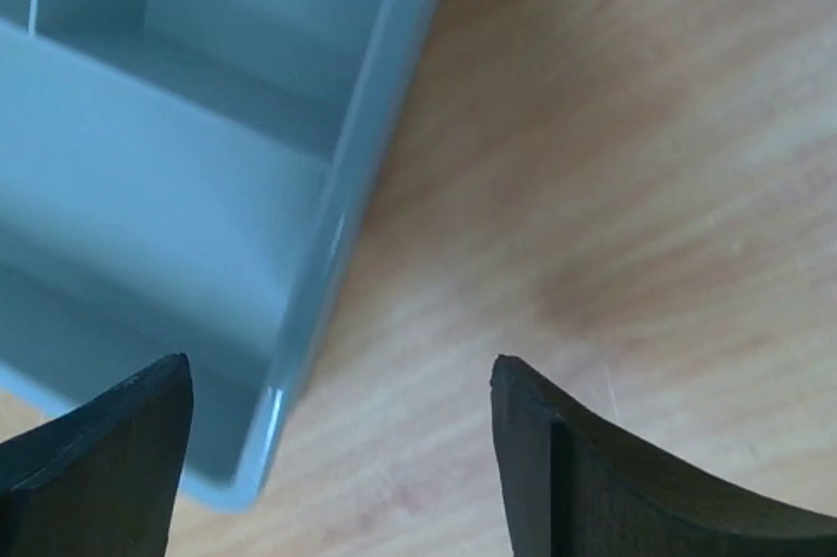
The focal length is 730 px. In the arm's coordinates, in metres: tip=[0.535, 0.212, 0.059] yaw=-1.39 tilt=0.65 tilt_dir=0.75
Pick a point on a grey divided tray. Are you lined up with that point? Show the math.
Grey divided tray: pixel (90, 63)
Spot straight below the gripper: (390, 327)
Error right in the image ≈ -0.051 m
Error up in the image ≈ 0.061 m
Image right, in the arm's axes = (cos(yaw), sin(yaw)) = (cos(-1.39), sin(-1.39)) = (0.180, -0.984)
Image up, in the arm's axes = (-sin(yaw), cos(yaw)) = (0.984, 0.180)
Move = error right × image right + error up × image up = -0.051 × (0.180, -0.984) + 0.061 × (0.984, 0.180) = (0.051, 0.061) m
Target = tip + move = (0.535, 0.212) + (0.051, 0.061) = (0.586, 0.273) m
Distance to move = √(0.051² + 0.061²) = 0.080 m
Lined up (within 0.02 m)? 0.080 ≥ 0.02, so no
